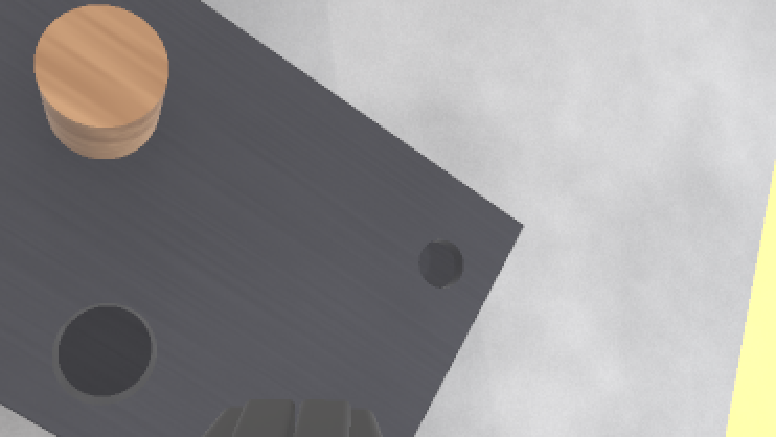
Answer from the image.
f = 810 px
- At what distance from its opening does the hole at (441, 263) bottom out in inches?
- 0.2 inches.
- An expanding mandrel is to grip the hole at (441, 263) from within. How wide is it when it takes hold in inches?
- 0.5 inches.
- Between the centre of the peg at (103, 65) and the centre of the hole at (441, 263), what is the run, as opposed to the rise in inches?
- 3.5 inches.
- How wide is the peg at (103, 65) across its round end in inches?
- 1.0 inches.
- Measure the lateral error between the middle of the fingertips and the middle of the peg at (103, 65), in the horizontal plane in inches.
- 3.2 inches.
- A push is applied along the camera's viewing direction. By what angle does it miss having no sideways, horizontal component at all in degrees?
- 20°.
